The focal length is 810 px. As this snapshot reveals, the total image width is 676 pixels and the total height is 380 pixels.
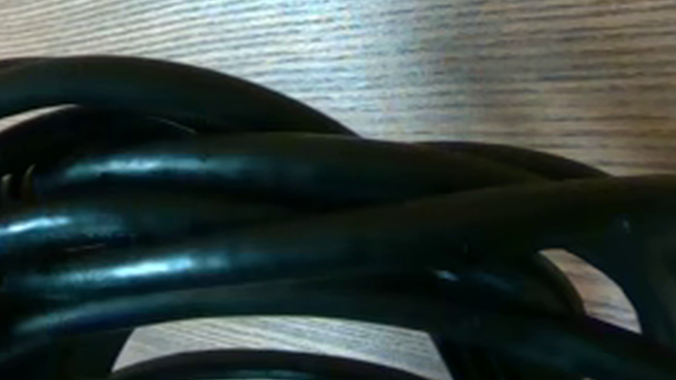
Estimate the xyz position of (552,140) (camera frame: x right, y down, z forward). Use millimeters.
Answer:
(40, -10, 160)

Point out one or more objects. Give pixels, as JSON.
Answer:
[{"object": "cables", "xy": [396, 237]}]

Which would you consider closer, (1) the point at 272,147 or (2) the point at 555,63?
(1) the point at 272,147

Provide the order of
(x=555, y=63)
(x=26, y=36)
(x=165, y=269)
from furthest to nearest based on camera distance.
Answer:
(x=26, y=36), (x=555, y=63), (x=165, y=269)

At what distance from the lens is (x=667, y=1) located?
0.140m

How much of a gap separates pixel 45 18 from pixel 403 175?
198mm

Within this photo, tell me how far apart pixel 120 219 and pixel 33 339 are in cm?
1.9

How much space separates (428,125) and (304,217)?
0.320 ft

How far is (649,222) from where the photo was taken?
86mm

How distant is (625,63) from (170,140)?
3.71 inches

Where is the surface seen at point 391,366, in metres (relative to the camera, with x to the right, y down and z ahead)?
(0.012, 0.043, 0.204)

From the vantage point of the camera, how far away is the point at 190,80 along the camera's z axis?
0.288 ft

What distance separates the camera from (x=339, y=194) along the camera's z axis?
0.082m

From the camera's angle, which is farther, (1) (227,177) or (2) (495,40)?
(2) (495,40)

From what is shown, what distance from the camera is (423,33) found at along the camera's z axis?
168mm

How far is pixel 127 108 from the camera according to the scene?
0.087m

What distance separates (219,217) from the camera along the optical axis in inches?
3.24

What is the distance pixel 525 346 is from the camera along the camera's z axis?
0.289 feet
